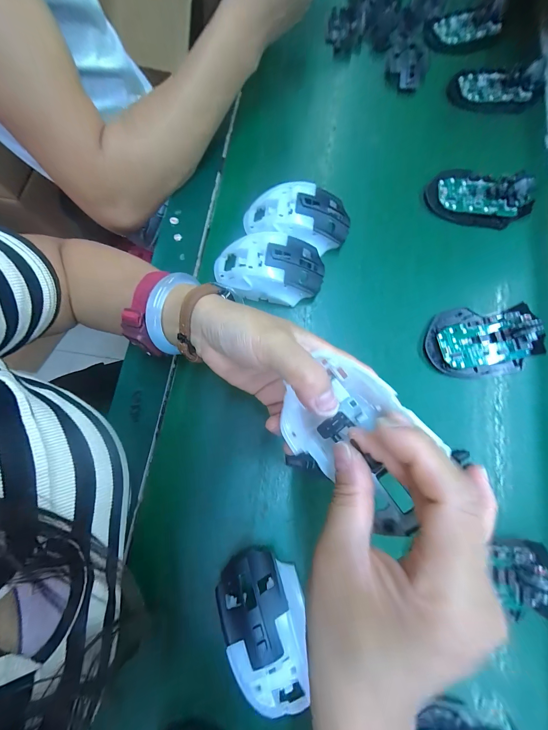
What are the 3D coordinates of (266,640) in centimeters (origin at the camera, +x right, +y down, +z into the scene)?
(-0.6, 20.4, 19.3)

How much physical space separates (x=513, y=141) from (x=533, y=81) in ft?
0.201

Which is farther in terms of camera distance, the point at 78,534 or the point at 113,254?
the point at 113,254

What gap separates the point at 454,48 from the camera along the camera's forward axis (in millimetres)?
364

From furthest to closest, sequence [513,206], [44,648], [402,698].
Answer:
[513,206] → [44,648] → [402,698]

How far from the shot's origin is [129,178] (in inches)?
11.17

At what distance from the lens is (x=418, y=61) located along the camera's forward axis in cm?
34.6

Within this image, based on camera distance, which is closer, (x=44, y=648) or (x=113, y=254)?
(x=44, y=648)

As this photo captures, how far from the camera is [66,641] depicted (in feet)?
0.492

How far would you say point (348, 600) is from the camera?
10.7cm

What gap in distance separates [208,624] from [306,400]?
23.0cm

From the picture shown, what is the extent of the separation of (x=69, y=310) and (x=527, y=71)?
607mm

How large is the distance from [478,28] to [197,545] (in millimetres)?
727

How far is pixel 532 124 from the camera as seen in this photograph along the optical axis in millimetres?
339

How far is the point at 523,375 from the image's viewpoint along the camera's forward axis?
0.272 metres

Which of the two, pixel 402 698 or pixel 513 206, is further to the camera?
pixel 513 206

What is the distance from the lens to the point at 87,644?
15.8 cm

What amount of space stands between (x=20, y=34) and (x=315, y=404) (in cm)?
34.2

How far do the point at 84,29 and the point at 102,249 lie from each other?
0.325m

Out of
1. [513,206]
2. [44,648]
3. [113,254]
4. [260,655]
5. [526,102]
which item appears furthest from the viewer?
[526,102]

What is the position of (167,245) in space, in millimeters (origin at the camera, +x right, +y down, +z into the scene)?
(-125, -140, 305)

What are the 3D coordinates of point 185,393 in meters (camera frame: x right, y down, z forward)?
(-0.093, 0.031, 0.276)

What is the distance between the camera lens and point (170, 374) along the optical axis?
276 mm
